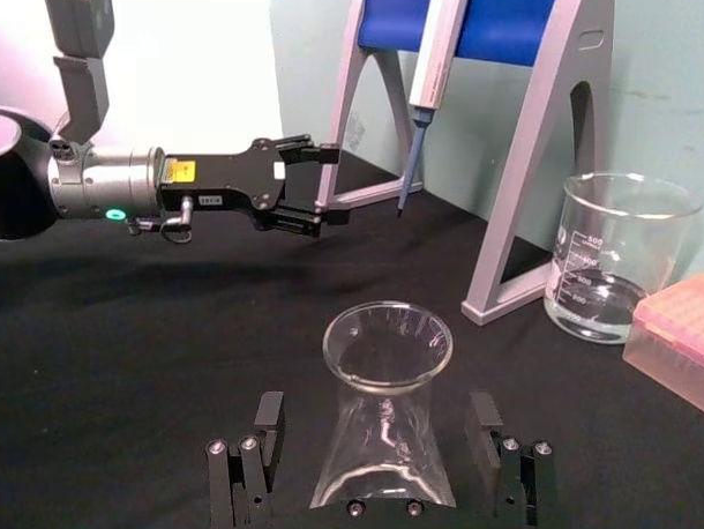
I'd like the distance from the camera to pixel (77,229).
About 23.1 inches from the camera.
Estimate the distance that separates pixel (184,61) and pixel (77,229).
Approximately 20.0 inches.
Is pixel (184,61) or is pixel (377,154) the farther one from the camera?
Pixel (184,61) is more distant.
For this image, determine the depth of pixel (503,44).
14.0 inches or so.
